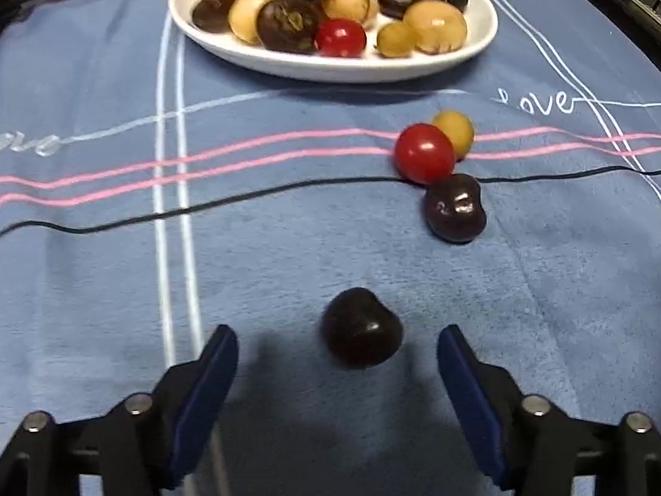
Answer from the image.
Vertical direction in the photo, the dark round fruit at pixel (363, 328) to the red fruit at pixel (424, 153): up.
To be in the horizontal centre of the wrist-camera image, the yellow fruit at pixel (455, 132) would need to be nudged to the left.
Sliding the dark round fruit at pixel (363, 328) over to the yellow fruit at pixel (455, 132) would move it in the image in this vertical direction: up.
